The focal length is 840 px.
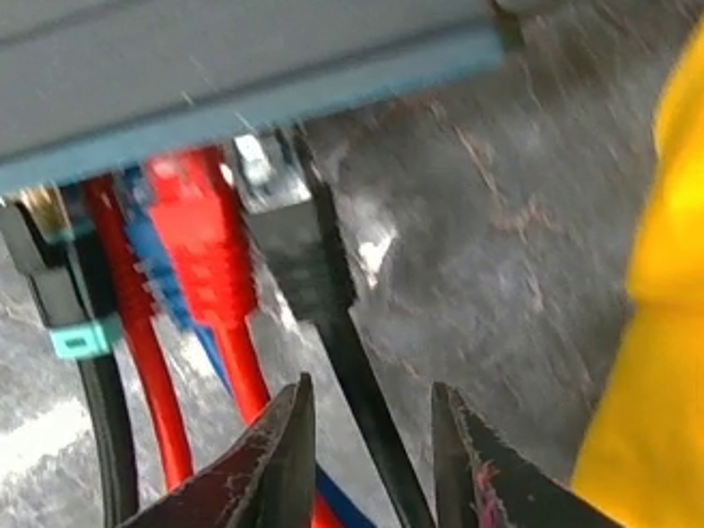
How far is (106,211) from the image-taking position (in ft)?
0.497

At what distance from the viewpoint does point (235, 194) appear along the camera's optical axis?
0.136 meters

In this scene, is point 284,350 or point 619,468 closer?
point 619,468

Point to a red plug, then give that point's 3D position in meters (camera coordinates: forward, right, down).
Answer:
(198, 237), at (0.136, -0.025, -0.004)

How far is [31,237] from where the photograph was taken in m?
0.139

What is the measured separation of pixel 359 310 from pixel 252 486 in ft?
0.282

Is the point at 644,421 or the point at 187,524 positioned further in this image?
the point at 644,421

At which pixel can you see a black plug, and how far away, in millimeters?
(301,243), 135 millimeters

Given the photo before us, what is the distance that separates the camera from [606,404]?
153 mm

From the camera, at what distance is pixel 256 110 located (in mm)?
117

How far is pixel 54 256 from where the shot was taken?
5.62 inches

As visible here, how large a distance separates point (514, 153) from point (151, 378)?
0.082 meters

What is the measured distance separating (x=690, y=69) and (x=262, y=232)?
0.231ft

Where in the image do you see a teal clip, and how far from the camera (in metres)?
(84, 340), 0.148 metres

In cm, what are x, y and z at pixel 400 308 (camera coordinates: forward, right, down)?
(17.8, 1.0, 0.9)

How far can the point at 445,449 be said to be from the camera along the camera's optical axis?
116mm

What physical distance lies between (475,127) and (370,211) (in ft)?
0.090

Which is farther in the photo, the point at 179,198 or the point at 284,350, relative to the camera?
the point at 284,350

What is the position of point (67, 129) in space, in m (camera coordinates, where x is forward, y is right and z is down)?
(0.125, -0.042, -0.020)

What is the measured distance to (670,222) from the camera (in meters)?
0.122

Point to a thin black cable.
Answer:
(383, 441)
